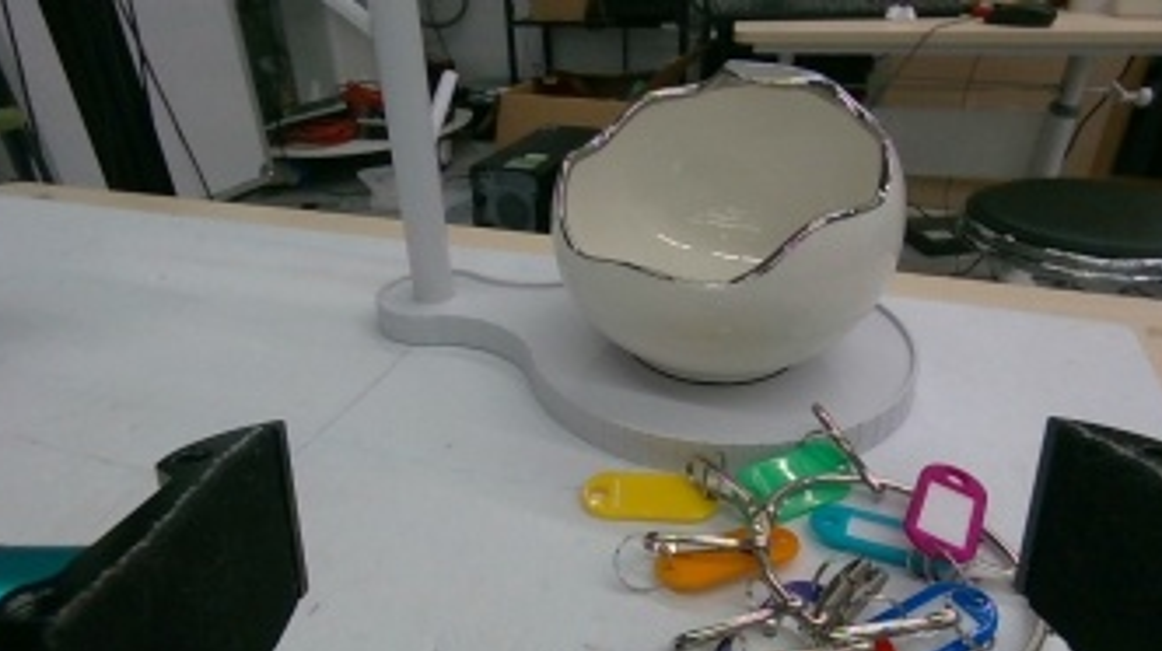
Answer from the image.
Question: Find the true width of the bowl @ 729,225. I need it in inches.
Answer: 5.0 inches

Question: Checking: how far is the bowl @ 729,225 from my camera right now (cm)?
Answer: 34.0 centimeters

